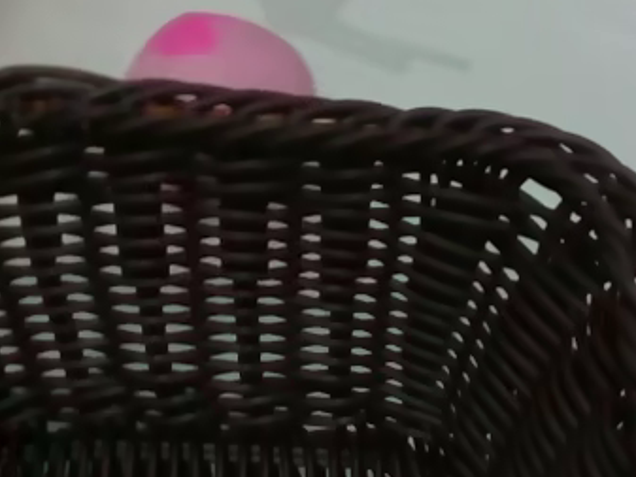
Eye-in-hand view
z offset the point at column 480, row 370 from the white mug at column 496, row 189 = Not in this picture.
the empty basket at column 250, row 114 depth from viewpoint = 11.2in.
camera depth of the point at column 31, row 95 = 11.0in.
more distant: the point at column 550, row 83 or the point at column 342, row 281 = The point at column 550, row 83.
